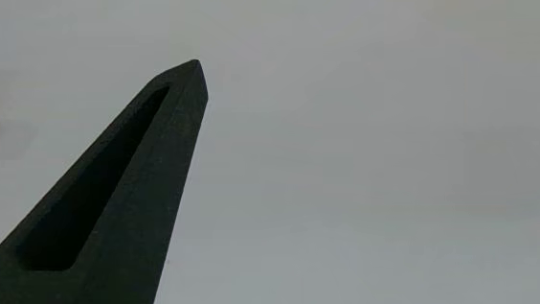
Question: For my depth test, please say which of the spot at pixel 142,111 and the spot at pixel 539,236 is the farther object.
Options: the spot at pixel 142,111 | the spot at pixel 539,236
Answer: the spot at pixel 539,236

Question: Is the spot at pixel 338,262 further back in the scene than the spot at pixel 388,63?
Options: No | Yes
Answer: No

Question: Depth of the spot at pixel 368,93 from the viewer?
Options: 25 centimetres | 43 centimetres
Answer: 43 centimetres

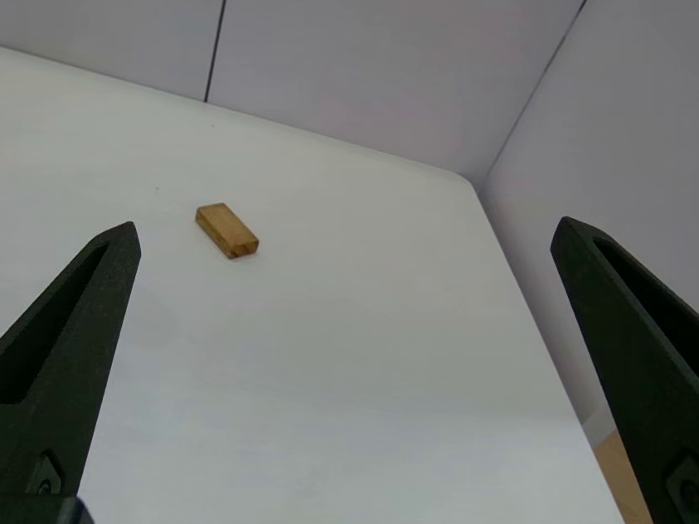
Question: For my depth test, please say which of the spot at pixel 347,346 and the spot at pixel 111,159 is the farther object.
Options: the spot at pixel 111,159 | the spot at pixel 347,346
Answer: the spot at pixel 111,159

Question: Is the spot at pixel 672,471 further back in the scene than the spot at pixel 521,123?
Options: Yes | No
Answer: No

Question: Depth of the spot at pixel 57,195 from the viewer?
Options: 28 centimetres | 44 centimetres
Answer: 44 centimetres

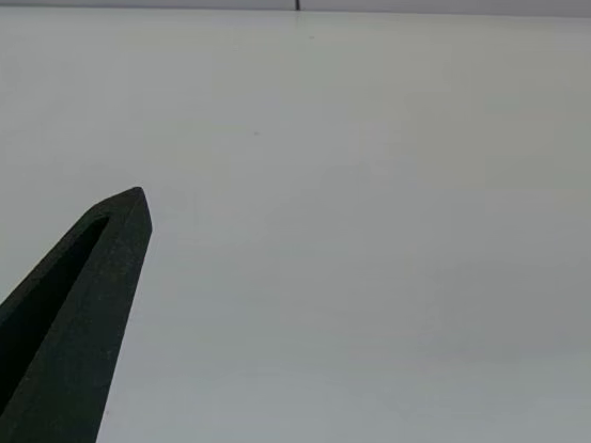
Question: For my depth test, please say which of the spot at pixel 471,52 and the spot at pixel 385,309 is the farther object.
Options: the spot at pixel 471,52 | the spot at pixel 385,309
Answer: the spot at pixel 471,52

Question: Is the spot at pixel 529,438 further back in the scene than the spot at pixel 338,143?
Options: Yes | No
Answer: No

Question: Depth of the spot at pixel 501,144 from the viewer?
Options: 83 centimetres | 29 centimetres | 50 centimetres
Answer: 50 centimetres

